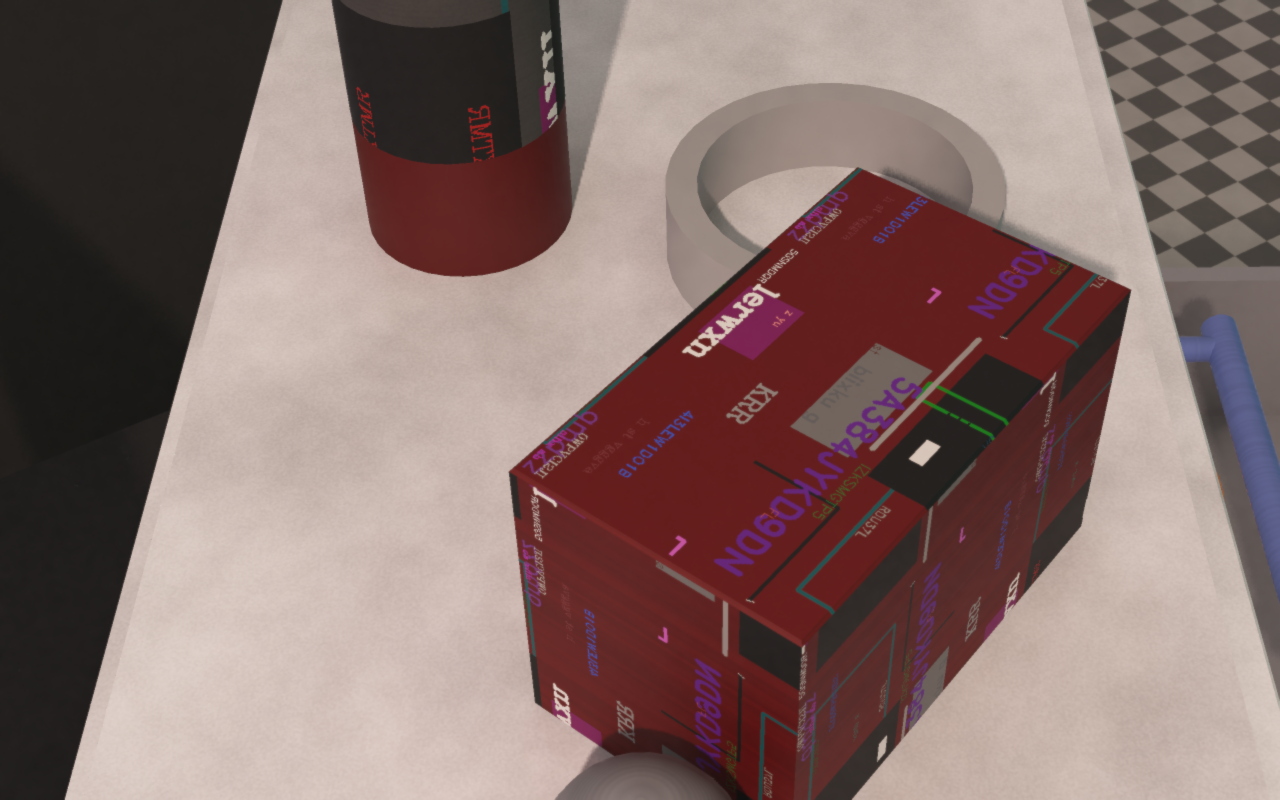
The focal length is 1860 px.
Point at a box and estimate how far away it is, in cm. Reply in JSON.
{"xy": [815, 494], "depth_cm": 35.9}
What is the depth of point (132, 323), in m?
1.16
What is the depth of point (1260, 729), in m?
0.42
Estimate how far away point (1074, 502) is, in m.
0.44
